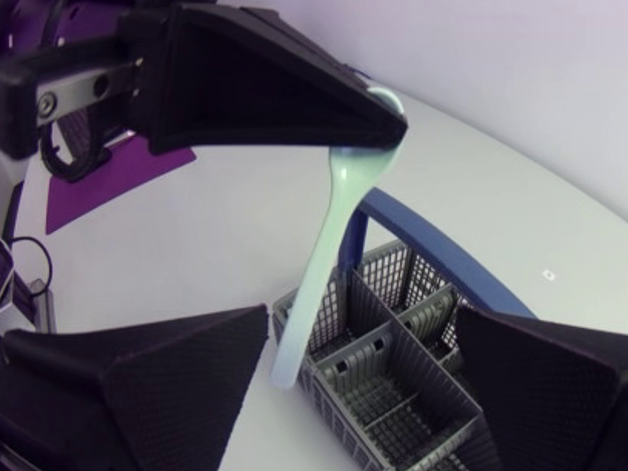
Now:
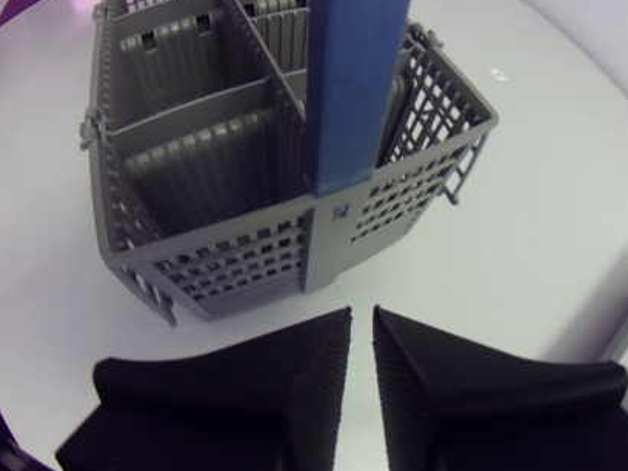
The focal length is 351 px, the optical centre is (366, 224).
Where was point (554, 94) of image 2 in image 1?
[590, 270]
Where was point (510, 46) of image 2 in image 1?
[549, 235]
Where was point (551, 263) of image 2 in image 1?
hidden
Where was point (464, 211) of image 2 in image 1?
hidden
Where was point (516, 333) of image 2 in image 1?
hidden
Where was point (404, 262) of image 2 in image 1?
hidden
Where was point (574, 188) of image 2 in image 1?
hidden
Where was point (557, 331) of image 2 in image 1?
hidden
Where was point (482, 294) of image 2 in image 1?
hidden
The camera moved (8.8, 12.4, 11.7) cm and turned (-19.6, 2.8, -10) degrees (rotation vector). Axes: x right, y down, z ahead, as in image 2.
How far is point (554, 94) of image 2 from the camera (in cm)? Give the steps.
Same point in image 1: (590, 270)
Lens distortion: too large to triangulate
Depth by eye ≈ 35.6 cm
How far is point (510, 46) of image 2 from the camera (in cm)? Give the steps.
Same point in image 1: (549, 235)
Lens distortion: too large to triangulate
Depth by eye ≈ 38.4 cm
